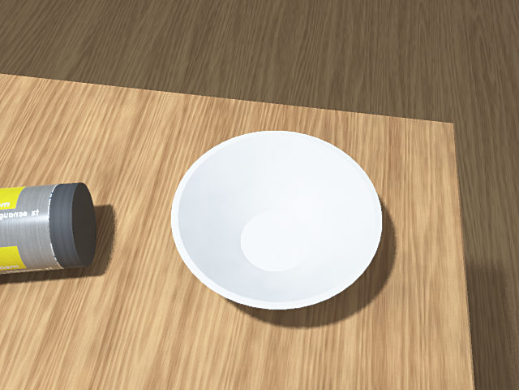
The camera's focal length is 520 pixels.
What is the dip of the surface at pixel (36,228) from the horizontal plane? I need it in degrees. 33 deg.
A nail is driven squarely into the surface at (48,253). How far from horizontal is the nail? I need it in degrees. 21 deg.
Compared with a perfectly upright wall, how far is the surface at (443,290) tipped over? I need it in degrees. 90 deg.
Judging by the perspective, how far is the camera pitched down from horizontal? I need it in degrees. 55 deg.
